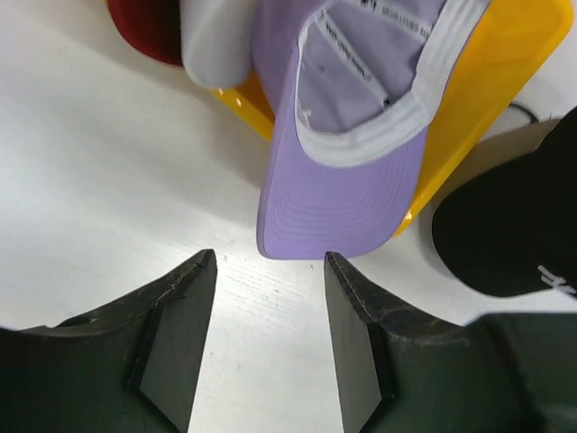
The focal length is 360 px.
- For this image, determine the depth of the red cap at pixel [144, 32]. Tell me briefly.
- I'd say 174 millimeters.
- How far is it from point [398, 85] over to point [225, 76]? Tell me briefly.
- I get 156 millimeters.
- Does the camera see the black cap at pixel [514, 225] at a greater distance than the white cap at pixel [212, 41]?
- yes
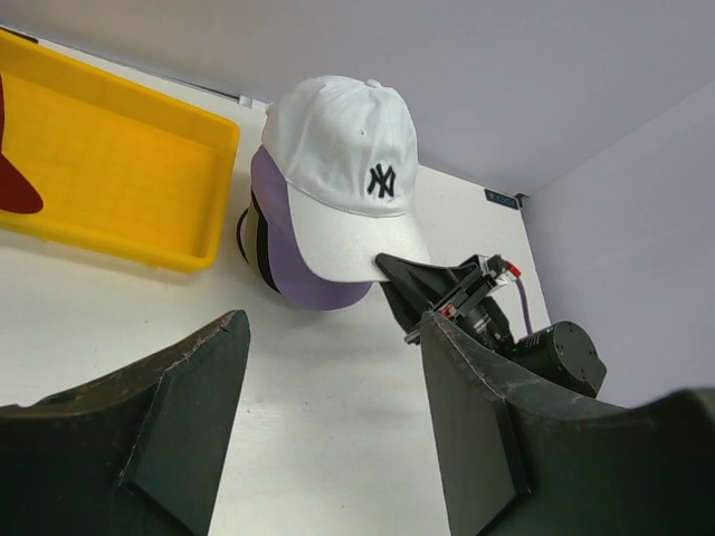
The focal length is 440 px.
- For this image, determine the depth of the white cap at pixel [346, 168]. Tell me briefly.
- I'd say 463 millimeters.
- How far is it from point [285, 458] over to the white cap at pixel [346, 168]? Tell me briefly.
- I get 370 millimeters.
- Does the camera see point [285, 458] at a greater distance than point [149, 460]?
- yes
